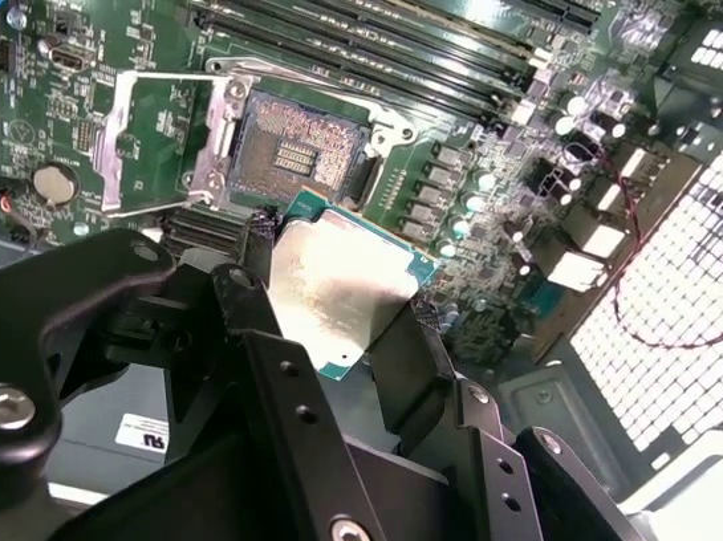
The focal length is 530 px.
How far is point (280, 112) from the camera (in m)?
0.245
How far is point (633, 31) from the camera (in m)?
0.224
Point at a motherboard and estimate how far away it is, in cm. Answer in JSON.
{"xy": [486, 131], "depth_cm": 25.0}
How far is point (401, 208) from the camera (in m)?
0.274
